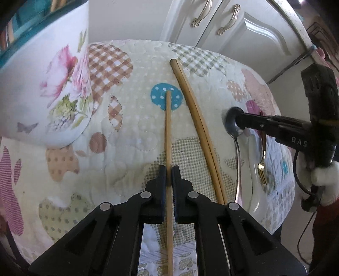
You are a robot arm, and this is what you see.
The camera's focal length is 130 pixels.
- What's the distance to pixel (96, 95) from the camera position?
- 13.2 cm.
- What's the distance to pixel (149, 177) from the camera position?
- 12.2 cm.
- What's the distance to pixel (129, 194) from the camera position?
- 11.2 cm.
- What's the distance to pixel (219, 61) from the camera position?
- 21.6 cm.
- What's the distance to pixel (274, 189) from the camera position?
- 16.6 cm.
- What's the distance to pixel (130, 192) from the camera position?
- 11.3 cm.
